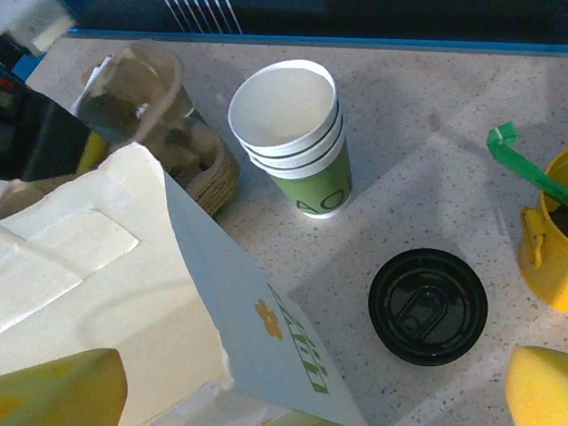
**Question:** If the goal is to get the paper bag at (116,262) farther from the photo's vertical midline, should I tap its left or right side?
1) left 2) right
**Answer:** 2

**Question:** If a perception system reported the black lid at (428,299)'s side relative to the gripper in the camera view with left and right swapped by a bug, which side would it report, right or left?
1) left 2) right
**Answer:** 1

